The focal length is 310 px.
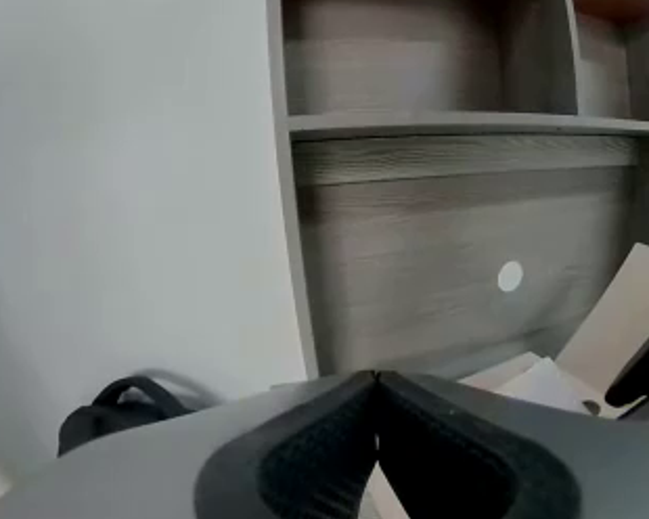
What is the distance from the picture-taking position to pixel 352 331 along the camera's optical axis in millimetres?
436

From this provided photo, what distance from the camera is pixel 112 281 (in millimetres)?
395

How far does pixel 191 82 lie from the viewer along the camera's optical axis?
1.120 ft

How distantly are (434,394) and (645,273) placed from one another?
1.609 ft

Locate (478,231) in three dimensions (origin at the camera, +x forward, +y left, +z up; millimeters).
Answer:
(407, -214, 37)

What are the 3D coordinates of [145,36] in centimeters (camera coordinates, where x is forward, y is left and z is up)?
(32.1, 23.5, 26.8)

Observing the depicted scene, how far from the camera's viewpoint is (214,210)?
381 millimetres

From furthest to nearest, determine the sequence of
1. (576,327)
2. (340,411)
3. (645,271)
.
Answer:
(576,327)
(645,271)
(340,411)

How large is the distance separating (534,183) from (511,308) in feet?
0.67

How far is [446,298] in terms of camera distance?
0.43 m

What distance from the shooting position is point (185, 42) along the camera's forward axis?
1.075 ft

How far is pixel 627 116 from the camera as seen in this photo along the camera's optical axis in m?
0.38

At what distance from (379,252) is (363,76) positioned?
8.82 inches

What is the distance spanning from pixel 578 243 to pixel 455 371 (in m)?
0.30

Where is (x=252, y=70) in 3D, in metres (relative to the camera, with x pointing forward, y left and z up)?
(0.341, 0.093, 0.224)

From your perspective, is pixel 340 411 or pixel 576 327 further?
pixel 576 327

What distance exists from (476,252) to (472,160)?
133 millimetres

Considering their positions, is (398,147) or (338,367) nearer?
(398,147)

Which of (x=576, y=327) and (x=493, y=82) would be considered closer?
(x=493, y=82)

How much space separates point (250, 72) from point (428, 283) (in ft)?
1.18

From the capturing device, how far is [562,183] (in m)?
0.40

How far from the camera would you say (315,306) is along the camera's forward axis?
1.378 feet

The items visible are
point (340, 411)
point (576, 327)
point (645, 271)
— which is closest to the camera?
point (340, 411)
